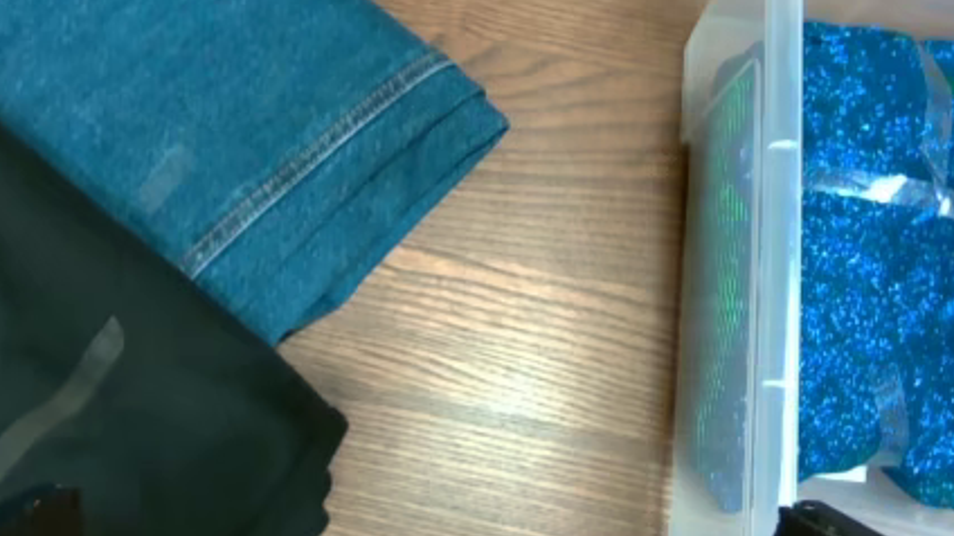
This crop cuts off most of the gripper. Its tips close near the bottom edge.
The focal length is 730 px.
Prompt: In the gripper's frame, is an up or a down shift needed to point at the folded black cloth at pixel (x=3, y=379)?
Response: down

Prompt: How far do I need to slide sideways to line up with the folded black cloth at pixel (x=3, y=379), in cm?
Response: left: 17.6 centimeters

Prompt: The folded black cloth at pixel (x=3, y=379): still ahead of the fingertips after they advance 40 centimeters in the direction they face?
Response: no

